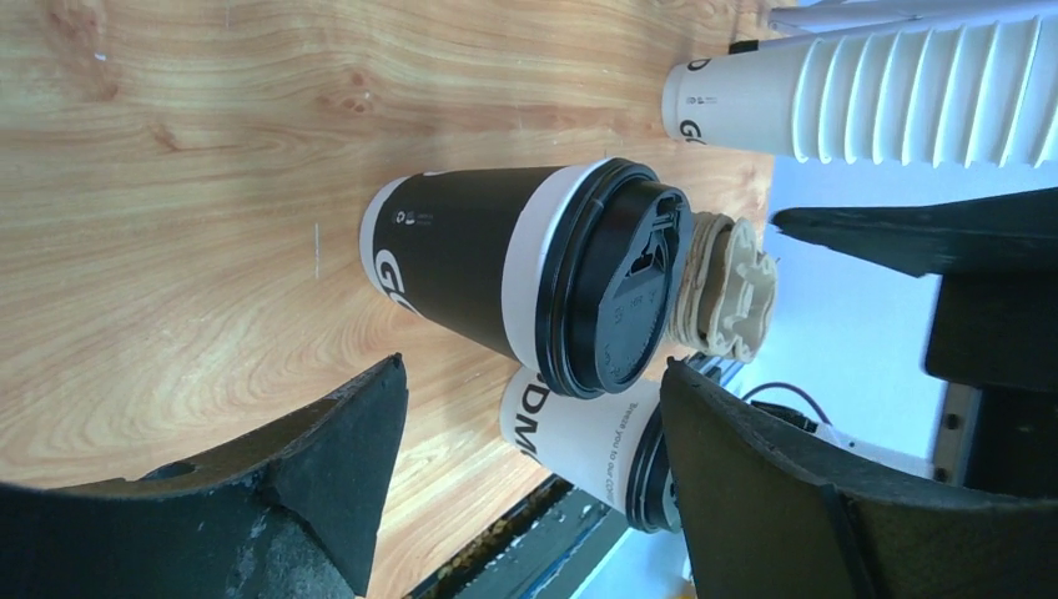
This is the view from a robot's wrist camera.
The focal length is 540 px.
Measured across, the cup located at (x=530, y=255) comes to 0.073 m.
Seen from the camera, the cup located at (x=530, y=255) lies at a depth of 0.170 m.
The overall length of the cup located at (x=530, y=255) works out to 0.120 m.
